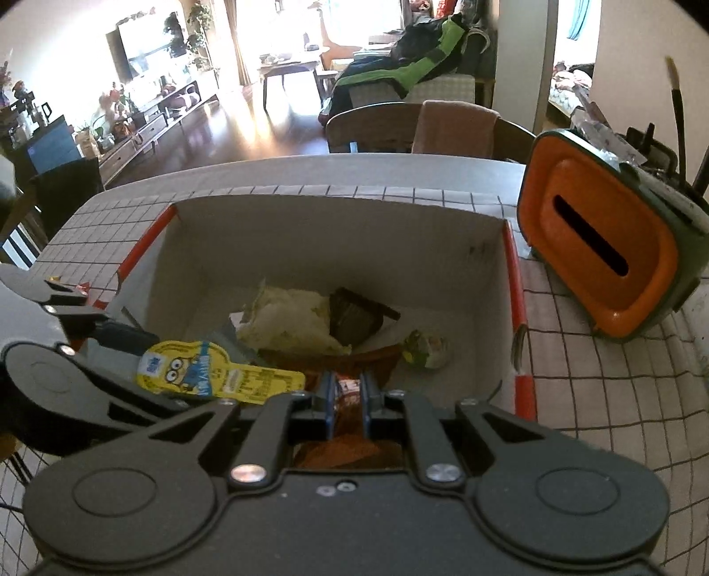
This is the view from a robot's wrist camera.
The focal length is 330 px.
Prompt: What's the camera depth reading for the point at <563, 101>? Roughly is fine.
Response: 2.2 metres

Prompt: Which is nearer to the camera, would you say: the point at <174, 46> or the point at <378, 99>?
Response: The point at <378, 99>

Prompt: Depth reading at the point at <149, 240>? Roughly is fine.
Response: 0.2 metres

